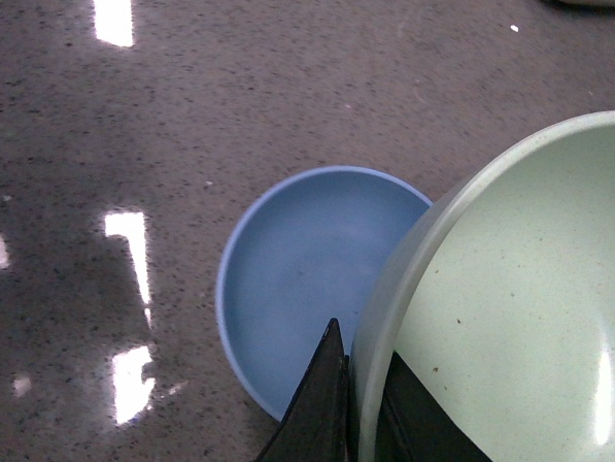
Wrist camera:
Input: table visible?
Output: Yes.
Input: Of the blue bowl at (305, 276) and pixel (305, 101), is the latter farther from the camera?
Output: Yes.
